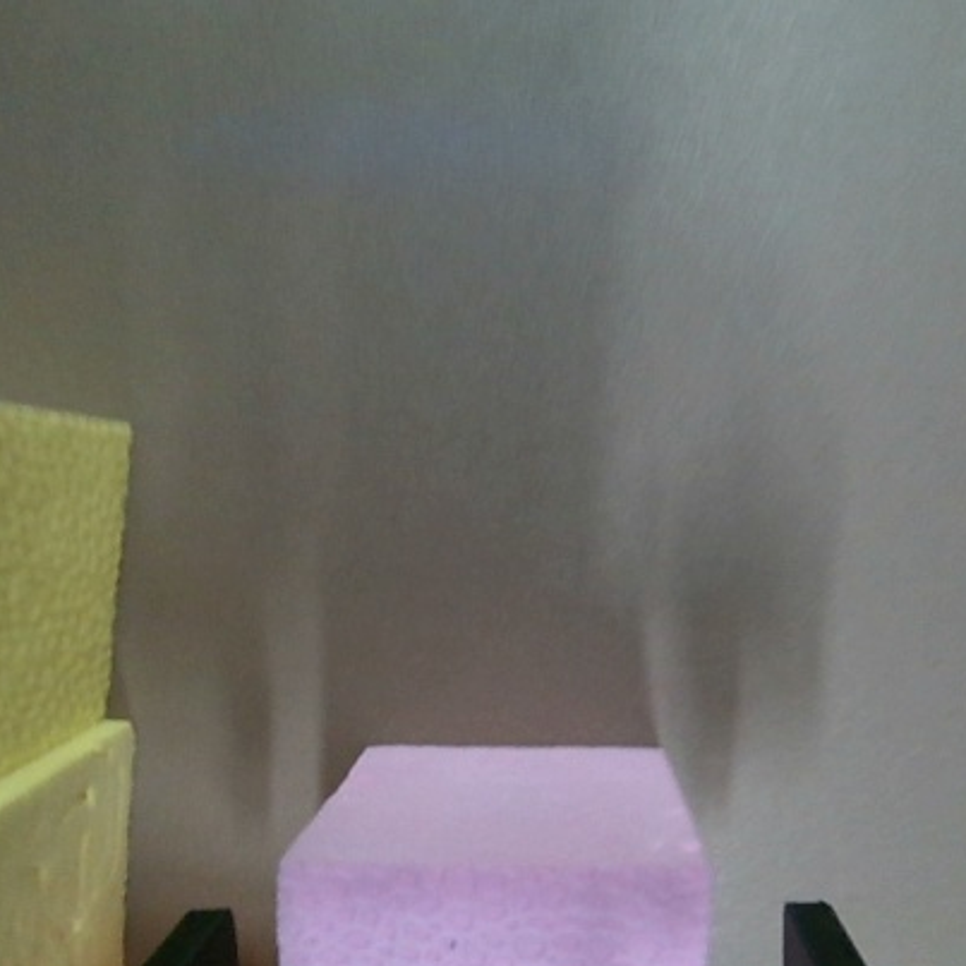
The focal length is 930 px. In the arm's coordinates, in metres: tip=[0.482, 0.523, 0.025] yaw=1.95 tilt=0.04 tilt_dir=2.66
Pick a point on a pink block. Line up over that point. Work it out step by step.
Pink block: pixel (497, 962)
Spot straight below the gripper: (512, 916)
Gap right in the picture ≈ 0.000 m
Gap up in the picture ≈ 0.010 m (measured parallel to the ground, though from here the point appears below the landing spot)
Picture right, in the arm's axes = (cos(yaw), sin(yaw)) = (cos(1.95), sin(1.95)) = (-0.370, 0.929)
Picture up, in the arm's axes = (-sin(yaw), cos(yaw)) = (-0.929, -0.370)
Move = gap right · picture right + gap up · picture up = 0.000 · (-0.370, 0.929) + 0.010 · (-0.929, -0.370) = (-0.009, -0.004) m
Goal = tip + move = (0.482, 0.523) + (-0.009, -0.004) = (0.473, 0.519) m
Distance to move = √((-0.009)² + (-0.004)²) = 0.010 m
Lined up to begin with (within 0.02 m)? 0.010 < 0.02, so yes
